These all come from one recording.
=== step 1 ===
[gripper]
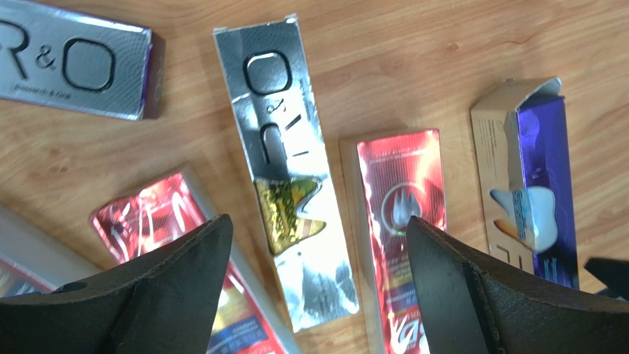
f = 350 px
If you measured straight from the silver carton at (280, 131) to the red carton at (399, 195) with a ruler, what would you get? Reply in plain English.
The distance separating the silver carton at (280, 131) and the red carton at (399, 195) is roughly 0.086 m.
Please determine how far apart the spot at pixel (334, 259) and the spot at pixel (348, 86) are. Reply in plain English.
The straight-line distance between the spot at pixel (334, 259) and the spot at pixel (348, 86) is 0.118 m.
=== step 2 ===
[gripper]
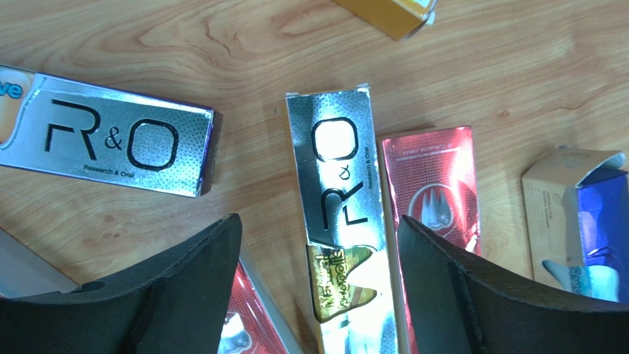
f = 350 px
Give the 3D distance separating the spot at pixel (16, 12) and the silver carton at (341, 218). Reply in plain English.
The Euclidean distance from the spot at pixel (16, 12) to the silver carton at (341, 218) measures 0.215 m.
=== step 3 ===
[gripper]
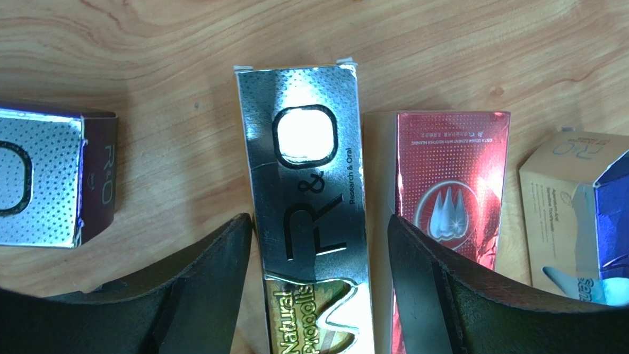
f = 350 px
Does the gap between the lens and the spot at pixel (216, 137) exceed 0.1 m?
yes
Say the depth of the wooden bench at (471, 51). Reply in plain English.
Judging by eye, the wooden bench at (471, 51) is 0.188 m from the camera.
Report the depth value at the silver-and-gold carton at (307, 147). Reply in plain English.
The estimated depth of the silver-and-gold carton at (307, 147) from the camera is 0.126 m.
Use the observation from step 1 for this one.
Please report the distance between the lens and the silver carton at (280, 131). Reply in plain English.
The distance between the lens and the silver carton at (280, 131) is 0.196 m.
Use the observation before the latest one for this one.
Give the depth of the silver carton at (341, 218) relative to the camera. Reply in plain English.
Looking through the camera, the silver carton at (341, 218) is about 0.193 m away.
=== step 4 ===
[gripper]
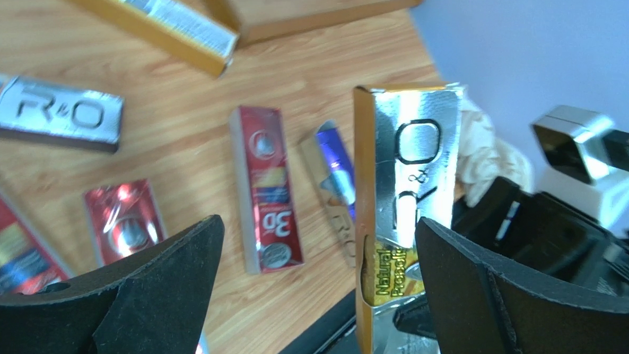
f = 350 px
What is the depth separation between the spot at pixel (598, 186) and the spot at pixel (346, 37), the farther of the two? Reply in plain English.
How much farther the spot at pixel (346, 37) is than the spot at pixel (598, 186) from the camera: 0.398 m.
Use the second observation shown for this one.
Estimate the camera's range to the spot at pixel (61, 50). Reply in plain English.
In camera coordinates, the spot at pixel (61, 50) has a depth of 0.201 m.
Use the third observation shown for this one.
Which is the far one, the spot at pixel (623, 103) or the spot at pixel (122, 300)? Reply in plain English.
Between the spot at pixel (623, 103) and the spot at pixel (122, 300), the object deeper in the scene is the spot at pixel (623, 103).
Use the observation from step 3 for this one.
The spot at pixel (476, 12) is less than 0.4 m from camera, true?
yes
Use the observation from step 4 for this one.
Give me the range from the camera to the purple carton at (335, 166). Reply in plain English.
The purple carton at (335, 166) appears at a camera distance of 0.447 m.
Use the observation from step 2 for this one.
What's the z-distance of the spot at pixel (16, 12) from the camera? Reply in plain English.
Measured from the camera, the spot at pixel (16, 12) is 0.195 m away.
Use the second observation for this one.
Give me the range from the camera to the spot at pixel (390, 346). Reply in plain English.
Relative to the camera, the spot at pixel (390, 346) sits at a depth of 0.206 m.
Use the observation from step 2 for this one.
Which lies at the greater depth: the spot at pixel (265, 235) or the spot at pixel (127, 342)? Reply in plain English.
Of the two, the spot at pixel (265, 235) and the spot at pixel (127, 342), the farther is the spot at pixel (265, 235).
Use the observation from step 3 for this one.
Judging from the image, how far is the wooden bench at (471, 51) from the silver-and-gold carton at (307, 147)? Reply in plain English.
Between the wooden bench at (471, 51) and the silver-and-gold carton at (307, 147), the distance is 0.123 m.
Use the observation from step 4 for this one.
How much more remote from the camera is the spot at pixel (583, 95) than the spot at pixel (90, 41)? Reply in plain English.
The depth of the spot at pixel (583, 95) exceeds that of the spot at pixel (90, 41) by 0.225 m.
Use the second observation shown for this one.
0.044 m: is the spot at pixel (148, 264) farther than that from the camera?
yes
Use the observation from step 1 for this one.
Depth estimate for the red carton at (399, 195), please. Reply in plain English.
The camera depth at the red carton at (399, 195) is 0.219 m.
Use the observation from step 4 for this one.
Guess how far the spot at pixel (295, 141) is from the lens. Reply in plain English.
Relative to the camera, the spot at pixel (295, 141) sits at a depth of 0.485 m.
